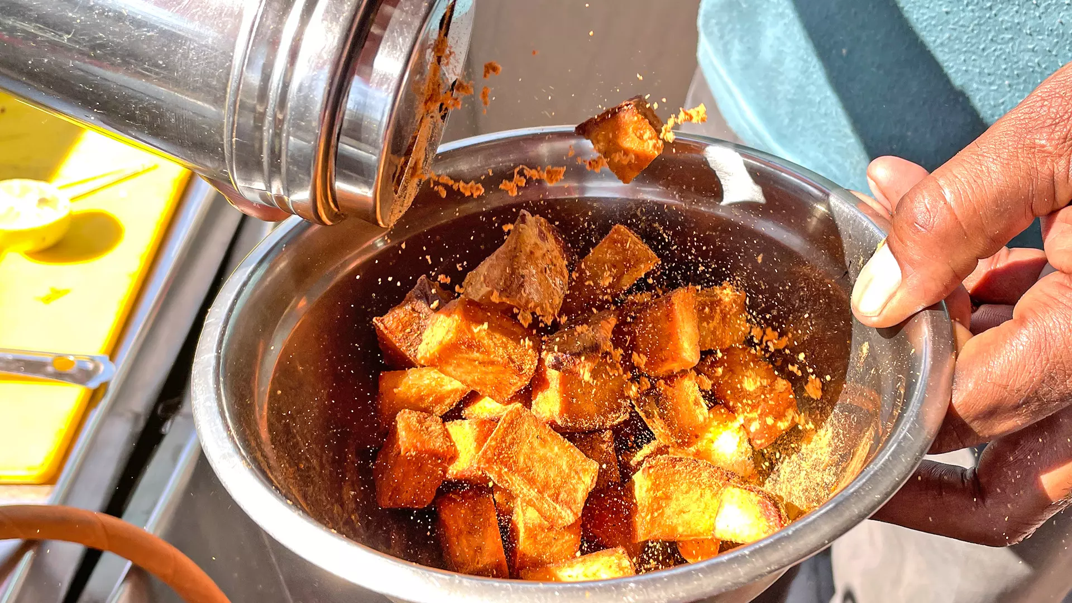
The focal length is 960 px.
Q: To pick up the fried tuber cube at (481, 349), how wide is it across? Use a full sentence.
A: The fried tuber cube at (481, 349) is roughly 2.2 cm across.
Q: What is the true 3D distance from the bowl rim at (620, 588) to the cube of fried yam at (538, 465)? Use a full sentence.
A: distance from the bowl rim at (620, 588) to the cube of fried yam at (538, 465) is roughly 6.8 cm
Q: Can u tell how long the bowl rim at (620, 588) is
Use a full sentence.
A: The real-world length of the bowl rim at (620, 588) comes to approximately 15.0 cm.
